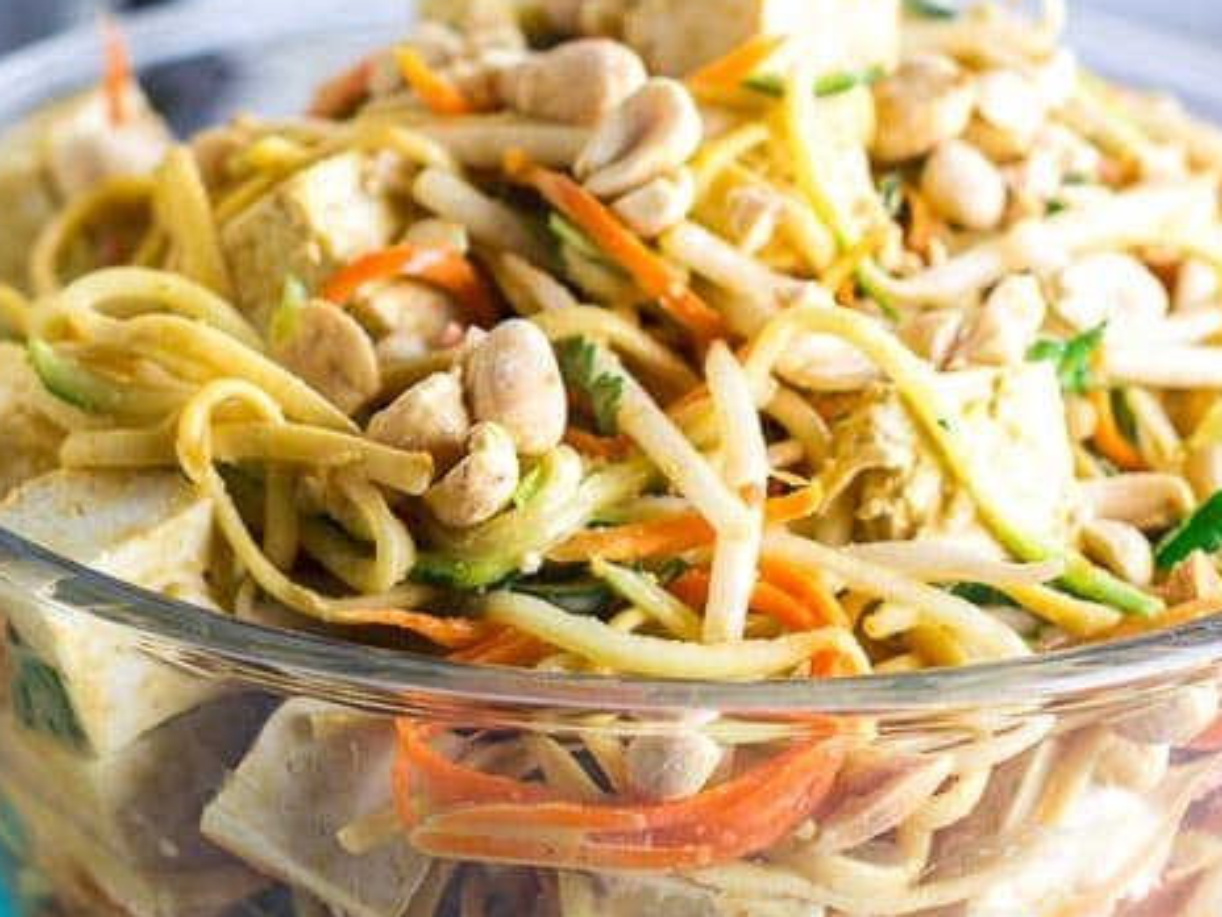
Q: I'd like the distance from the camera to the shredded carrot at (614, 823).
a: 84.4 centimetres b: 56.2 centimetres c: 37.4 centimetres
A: c: 37.4 centimetres
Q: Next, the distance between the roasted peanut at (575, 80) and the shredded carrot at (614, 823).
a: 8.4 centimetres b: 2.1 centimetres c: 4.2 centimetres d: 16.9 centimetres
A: a: 8.4 centimetres
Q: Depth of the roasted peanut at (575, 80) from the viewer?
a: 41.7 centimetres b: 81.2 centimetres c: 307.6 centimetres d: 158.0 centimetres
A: a: 41.7 centimetres
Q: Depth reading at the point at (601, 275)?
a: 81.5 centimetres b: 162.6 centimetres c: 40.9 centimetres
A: c: 40.9 centimetres
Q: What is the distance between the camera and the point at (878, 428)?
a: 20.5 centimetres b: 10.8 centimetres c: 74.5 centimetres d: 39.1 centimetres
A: d: 39.1 centimetres
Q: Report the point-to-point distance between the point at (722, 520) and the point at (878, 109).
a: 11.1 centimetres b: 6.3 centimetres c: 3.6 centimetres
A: b: 6.3 centimetres
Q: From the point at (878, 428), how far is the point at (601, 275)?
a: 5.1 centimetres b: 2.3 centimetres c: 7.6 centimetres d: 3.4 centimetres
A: d: 3.4 centimetres
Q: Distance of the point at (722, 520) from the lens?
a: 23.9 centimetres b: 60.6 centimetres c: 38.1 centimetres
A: c: 38.1 centimetres
